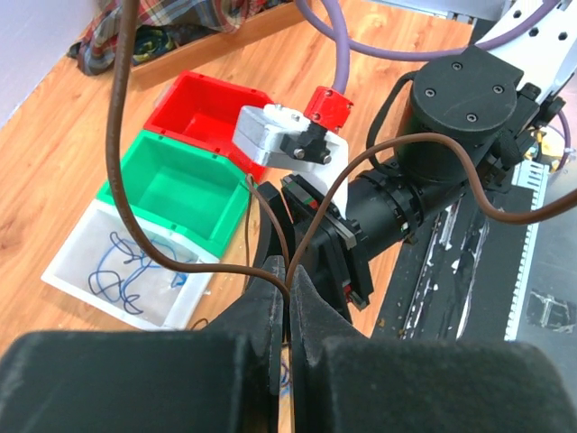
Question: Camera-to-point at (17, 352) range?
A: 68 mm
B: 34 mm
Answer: B

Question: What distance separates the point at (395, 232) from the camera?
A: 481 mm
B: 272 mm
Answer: B

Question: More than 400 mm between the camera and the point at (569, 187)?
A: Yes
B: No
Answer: A

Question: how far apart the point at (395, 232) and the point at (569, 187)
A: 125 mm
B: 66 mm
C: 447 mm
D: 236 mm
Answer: C

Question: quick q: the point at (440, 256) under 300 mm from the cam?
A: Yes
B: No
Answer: B

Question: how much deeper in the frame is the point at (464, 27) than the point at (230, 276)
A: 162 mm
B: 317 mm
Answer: A

